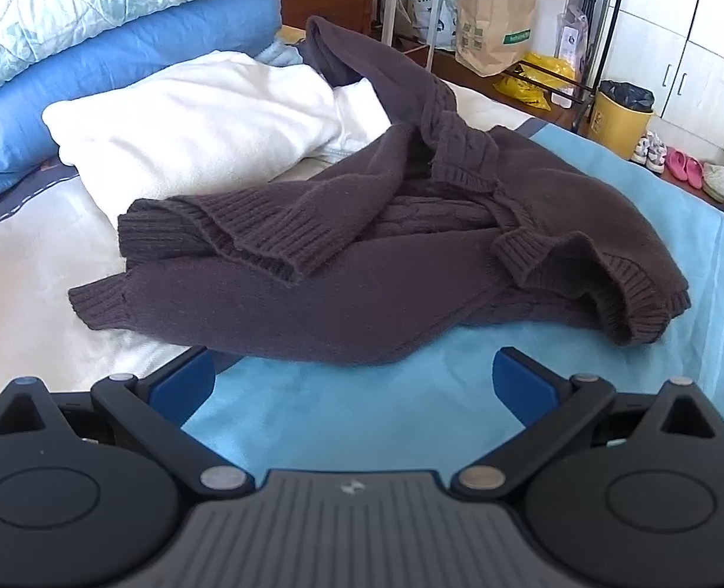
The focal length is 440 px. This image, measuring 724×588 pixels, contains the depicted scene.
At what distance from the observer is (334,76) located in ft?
1.74

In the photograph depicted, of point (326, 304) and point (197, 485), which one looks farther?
point (326, 304)

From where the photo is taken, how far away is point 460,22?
4.537 feet

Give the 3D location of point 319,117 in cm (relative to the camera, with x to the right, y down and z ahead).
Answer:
(-4.9, -20.2, 47.8)

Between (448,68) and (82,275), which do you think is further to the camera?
(448,68)

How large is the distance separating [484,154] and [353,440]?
0.32 m

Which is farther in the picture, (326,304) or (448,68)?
(448,68)

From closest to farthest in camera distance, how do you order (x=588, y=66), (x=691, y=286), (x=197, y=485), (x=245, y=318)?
(x=197, y=485) → (x=245, y=318) → (x=691, y=286) → (x=588, y=66)

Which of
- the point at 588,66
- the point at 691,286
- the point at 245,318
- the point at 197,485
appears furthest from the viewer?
the point at 588,66

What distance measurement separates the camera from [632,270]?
0.32 m

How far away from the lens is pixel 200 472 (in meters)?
0.07

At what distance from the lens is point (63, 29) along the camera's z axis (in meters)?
0.36

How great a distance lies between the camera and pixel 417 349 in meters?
0.35

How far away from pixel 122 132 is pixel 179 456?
0.44 meters

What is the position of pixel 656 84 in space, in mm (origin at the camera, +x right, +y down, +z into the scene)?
(1225, -829, 1358)

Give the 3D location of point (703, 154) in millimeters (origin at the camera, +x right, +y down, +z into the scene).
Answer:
(1485, -564, 1401)

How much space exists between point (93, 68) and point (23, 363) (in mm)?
371

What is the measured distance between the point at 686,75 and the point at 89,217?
1988 millimetres

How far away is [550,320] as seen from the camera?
0.38 meters

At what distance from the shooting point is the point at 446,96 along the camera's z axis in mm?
501

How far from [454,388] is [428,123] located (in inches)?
11.93

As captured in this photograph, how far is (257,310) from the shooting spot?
1.030ft

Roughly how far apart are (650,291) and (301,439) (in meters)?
0.30
